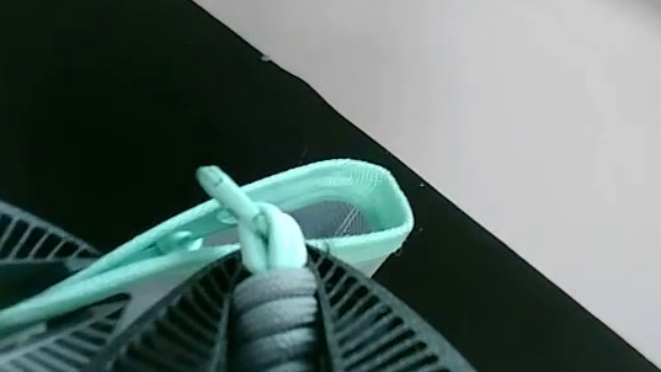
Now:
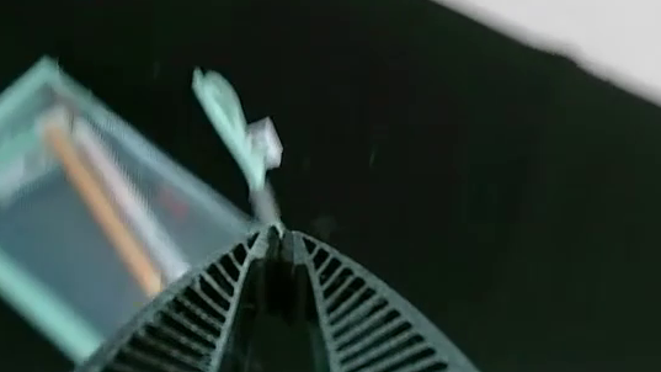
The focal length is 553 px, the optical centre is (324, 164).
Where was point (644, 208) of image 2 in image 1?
out of view
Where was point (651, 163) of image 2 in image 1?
out of view
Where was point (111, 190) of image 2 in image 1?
out of view
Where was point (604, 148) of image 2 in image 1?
out of view
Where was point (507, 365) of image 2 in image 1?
out of view
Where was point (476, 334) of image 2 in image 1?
out of view
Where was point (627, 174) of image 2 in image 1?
out of view
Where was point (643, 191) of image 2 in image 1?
out of view
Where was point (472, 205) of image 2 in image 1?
out of view
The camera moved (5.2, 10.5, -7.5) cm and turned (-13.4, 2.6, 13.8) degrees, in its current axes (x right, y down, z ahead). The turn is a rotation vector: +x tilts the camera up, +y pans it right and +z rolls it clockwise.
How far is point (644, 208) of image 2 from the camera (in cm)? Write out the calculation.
Same point in image 1: out of view, so can't triangulate
Estimated depth ~ 48.2 cm
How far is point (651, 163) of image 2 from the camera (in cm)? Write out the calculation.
Same point in image 1: out of view, so can't triangulate
Estimated depth ~ 50.9 cm
